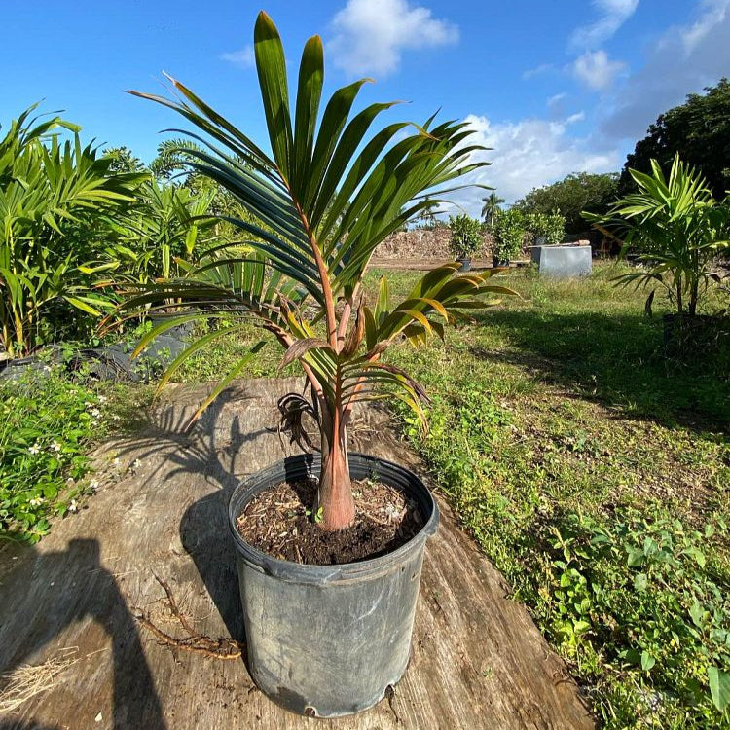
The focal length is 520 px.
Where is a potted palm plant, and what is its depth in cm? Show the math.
Location: (339, 358)
Opposite edges: (314, 37), (334, 713)
Size in the image = sqrt((334 - 314)^2 + (713 - 37)^2) = 676 px
Real size ≈ 112.6 cm
Distance = focal length * real size / size in the image = 520 * 112.6 / 676 = 86.6 cm
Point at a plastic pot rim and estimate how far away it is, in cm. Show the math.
Location: (339, 568)
Opposite edges: (230, 528), (438, 522)
Size in the image = sqrt((438 - 230)^2 + (528 - 522)^2) = 208 px
Real size ≈ 34.5 cm
Distance = focal length * real size / size in the image = 520 * 34.5 / 208 = 86.2 cm
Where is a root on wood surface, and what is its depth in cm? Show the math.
Location: (191, 635)
Opposite edges: (134, 608), (238, 658)
Size in the image = sqrt((238 - 134)^2 + (658 - 608)^2) = 115 px
Real size ≈ 24.4 cm
Distance = focal length * real size / size in the image = 520 * 24.4 / 115 = 110.3 cm
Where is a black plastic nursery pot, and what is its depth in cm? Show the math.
Location: (329, 605)
Opposite edges: (315, 714), (350, 454)
Size in the image = sqrt((350 - 315)^2 + (714 - 454)^2) = 262 px
Real size ≈ 46.3 cm
Distance = focal length * real size / size in the image = 520 * 46.3 / 262 = 91.9 cm
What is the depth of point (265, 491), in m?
1.122
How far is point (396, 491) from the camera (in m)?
1.132
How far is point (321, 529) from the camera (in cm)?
101.0
